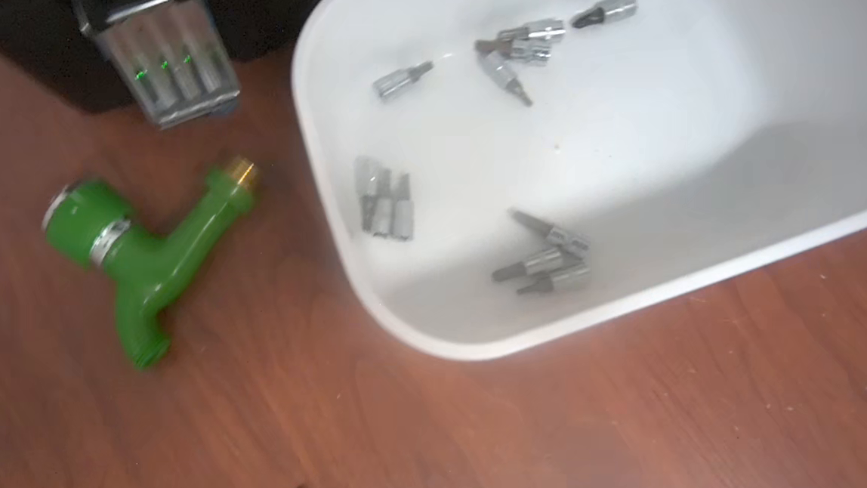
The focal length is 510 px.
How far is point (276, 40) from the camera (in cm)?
28.2
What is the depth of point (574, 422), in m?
0.24
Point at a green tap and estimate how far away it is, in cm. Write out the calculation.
Pixel: (88, 224)
Edge pixels: (65, 188), (198, 267)
Span in the image = sqrt((198 - 65)**2 + (267 - 188)**2) = 155 px
Real span ~ 7.1 cm
Distance from the camera = focal length * real span / span in the image = 510 * 7.1 / 155 = 23.4 cm
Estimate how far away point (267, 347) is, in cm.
25.9
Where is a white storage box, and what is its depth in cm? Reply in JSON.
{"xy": [732, 127], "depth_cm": 26.4}
